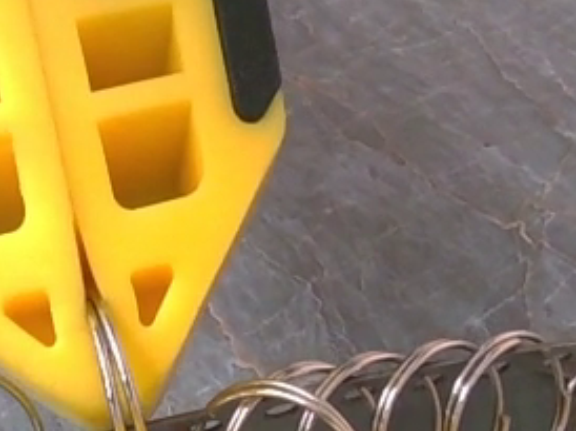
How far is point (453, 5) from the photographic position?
1.462 ft

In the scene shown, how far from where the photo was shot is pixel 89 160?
86 mm

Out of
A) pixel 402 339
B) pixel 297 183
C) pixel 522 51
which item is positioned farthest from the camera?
pixel 522 51

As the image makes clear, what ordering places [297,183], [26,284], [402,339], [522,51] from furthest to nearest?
[522,51], [297,183], [402,339], [26,284]

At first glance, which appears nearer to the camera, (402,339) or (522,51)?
(402,339)

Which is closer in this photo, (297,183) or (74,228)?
(74,228)

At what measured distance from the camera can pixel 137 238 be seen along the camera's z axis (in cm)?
8.8

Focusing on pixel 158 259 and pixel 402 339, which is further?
pixel 402 339

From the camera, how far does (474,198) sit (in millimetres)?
344

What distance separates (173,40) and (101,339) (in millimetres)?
34

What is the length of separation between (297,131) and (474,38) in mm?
118

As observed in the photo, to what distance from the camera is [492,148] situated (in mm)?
366

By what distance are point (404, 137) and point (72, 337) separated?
29.6cm

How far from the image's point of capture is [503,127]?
0.38m

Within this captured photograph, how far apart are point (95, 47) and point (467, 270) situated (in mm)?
248

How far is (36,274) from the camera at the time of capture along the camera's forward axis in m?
0.09

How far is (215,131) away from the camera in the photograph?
90 millimetres

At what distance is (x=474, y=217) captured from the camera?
0.34 meters

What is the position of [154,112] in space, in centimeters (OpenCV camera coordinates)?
(-1.5, -1.1, 8.9)

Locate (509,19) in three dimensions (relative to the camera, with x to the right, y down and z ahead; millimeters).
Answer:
(117, -103, 437)

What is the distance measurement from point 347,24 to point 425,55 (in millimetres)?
46

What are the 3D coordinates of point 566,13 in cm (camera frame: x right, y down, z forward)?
(14.8, -10.8, 44.3)
